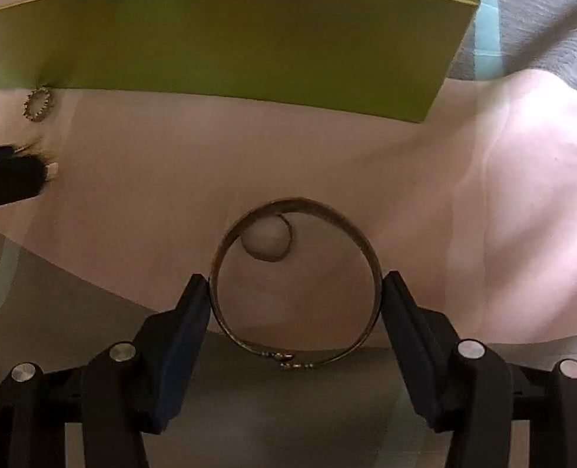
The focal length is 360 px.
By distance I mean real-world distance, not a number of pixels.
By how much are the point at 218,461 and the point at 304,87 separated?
15.7cm

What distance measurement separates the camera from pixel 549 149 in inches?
5.37

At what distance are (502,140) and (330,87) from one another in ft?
0.27

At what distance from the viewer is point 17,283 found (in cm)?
14.9

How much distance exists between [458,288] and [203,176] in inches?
4.49

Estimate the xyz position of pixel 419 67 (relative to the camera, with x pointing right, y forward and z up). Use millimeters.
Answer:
(44, 106, 55)

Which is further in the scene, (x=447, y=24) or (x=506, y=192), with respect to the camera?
(x=506, y=192)

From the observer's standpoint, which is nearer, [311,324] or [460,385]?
[460,385]

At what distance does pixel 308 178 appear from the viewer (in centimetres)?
14.4

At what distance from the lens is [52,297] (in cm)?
14.6

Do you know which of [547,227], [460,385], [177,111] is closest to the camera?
[460,385]

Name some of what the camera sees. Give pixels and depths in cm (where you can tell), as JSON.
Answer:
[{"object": "thin metal bangle", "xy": [295, 277]}, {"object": "small ring", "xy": [267, 240]}, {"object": "bedspread", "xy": [540, 218], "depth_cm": 13.2}]

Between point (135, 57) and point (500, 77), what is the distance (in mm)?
171

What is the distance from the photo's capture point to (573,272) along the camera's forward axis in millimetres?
125

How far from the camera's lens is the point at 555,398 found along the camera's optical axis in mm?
58

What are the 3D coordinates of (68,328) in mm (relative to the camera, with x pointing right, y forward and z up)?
(-101, 143, -47)

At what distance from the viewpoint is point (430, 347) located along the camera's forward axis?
8.1 centimetres

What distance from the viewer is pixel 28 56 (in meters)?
0.13
